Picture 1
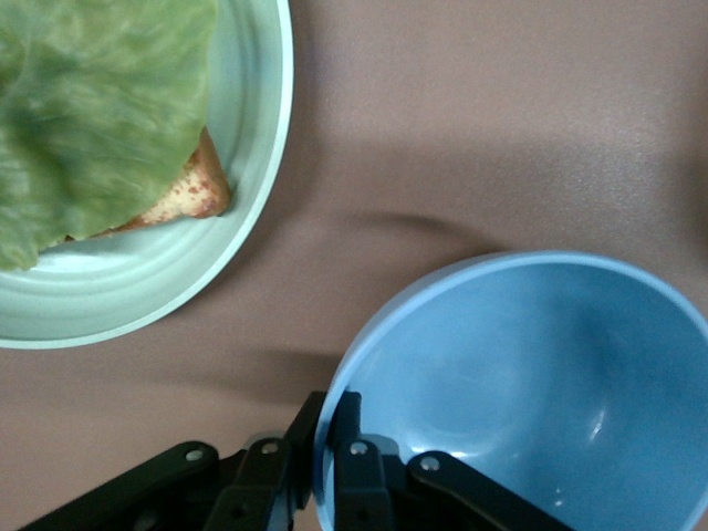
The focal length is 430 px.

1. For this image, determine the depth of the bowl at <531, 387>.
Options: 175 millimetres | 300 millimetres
175 millimetres
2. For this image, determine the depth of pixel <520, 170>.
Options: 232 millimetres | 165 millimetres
165 millimetres
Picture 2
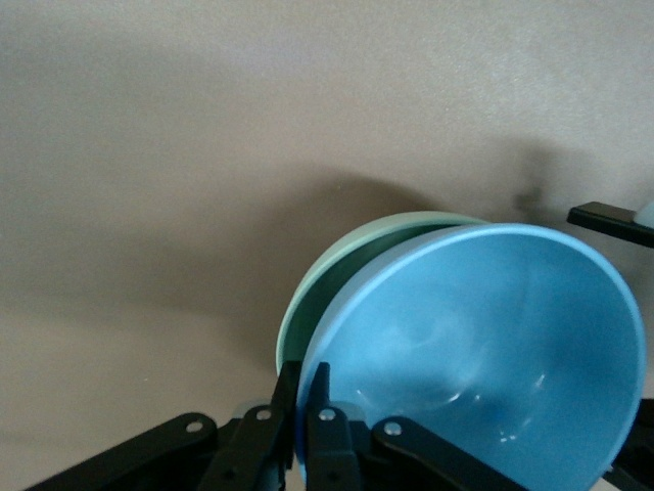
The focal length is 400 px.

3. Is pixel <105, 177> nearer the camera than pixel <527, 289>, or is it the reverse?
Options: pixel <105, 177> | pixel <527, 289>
pixel <527, 289>
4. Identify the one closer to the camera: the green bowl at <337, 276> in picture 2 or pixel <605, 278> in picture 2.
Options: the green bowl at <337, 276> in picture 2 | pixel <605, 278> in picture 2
pixel <605, 278> in picture 2
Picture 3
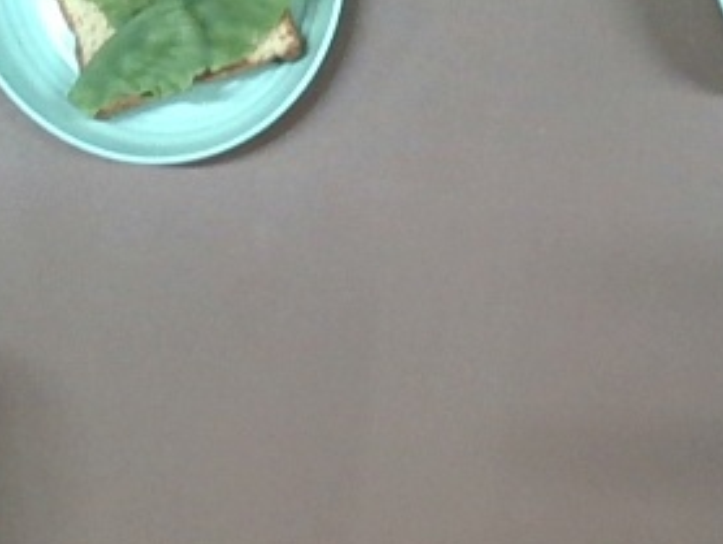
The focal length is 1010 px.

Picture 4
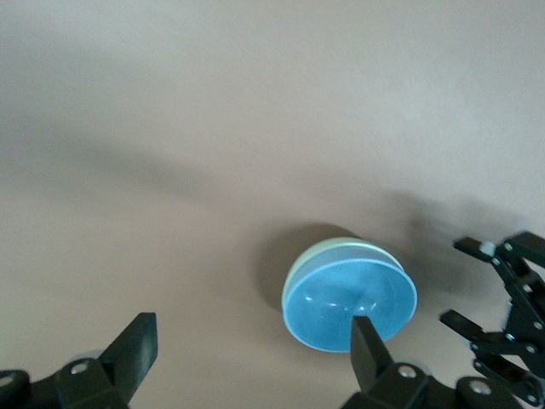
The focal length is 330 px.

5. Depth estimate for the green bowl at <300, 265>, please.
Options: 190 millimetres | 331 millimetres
331 millimetres
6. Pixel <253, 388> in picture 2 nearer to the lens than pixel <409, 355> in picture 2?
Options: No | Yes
No
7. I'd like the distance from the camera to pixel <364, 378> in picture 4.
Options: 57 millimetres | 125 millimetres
125 millimetres
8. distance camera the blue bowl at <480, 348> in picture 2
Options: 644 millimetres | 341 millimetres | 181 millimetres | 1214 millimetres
181 millimetres
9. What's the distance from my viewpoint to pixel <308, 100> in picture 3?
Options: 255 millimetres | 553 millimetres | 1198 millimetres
553 millimetres
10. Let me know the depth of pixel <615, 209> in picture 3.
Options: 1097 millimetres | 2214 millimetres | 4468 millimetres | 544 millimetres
544 millimetres
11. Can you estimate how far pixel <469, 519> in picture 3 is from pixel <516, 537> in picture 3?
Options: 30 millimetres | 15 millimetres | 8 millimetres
30 millimetres
